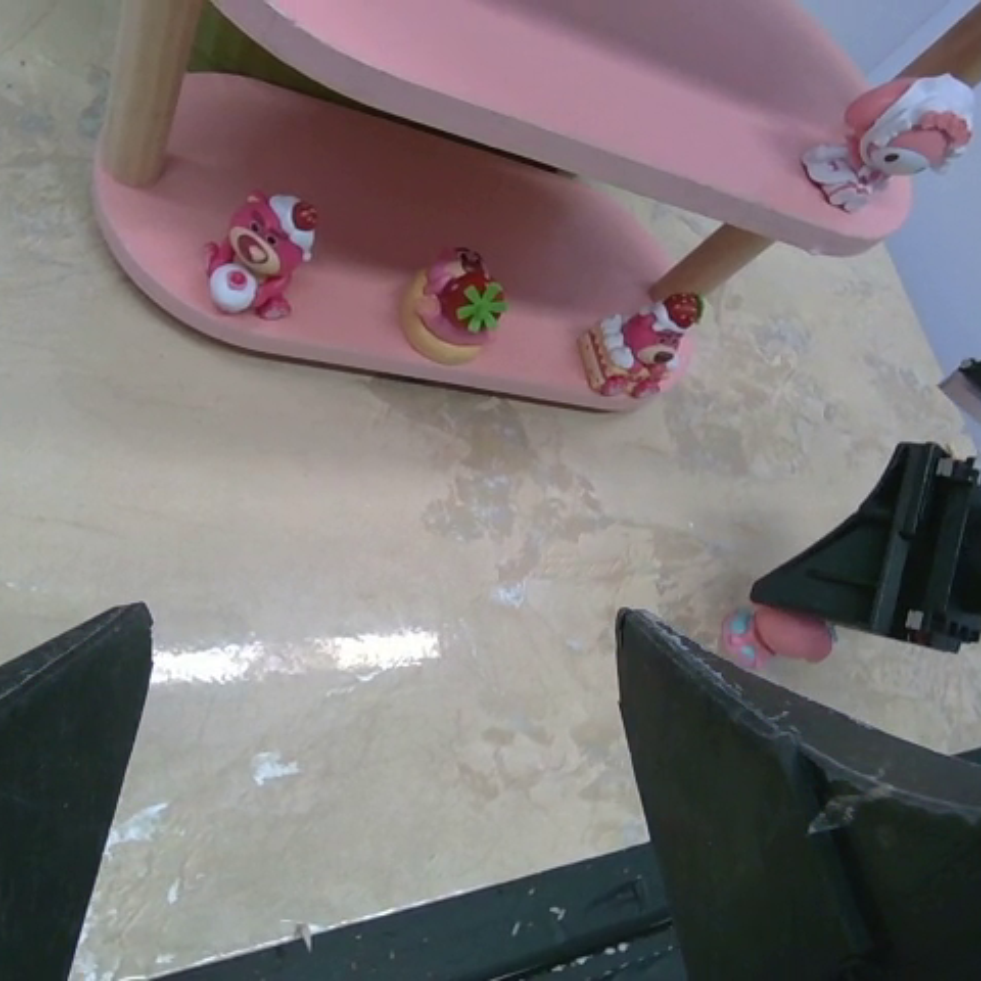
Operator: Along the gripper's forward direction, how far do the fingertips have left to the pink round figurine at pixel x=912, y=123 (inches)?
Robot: The remaining forward travel before the fingers are even with the pink round figurine at pixel x=912, y=123 is 9.8 in.
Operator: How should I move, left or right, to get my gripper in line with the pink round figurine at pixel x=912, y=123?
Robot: Relative to my fingers, the pink round figurine at pixel x=912, y=123 is on my right.
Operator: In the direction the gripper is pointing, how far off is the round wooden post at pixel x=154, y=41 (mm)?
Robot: Ignoring sideways offset, the round wooden post at pixel x=154, y=41 is ahead of the fingertips along the gripper's axis by 260 mm.
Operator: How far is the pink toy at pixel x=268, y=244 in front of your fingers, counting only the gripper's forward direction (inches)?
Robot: The approach-axis offset between the TCP and the pink toy at pixel x=268, y=244 is 9.8 in.
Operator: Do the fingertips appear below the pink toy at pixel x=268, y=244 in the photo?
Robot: Yes.
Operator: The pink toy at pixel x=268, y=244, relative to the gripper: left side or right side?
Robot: Measured against the claw, the pink toy at pixel x=268, y=244 lies left.
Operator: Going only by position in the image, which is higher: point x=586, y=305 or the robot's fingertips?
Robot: In the image, point x=586, y=305 appears higher than the robot's fingertips.
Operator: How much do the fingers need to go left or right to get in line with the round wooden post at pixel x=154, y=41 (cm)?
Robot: For the fingers to line up with the round wooden post at pixel x=154, y=41, the hand should shift 9.6 cm to the left.
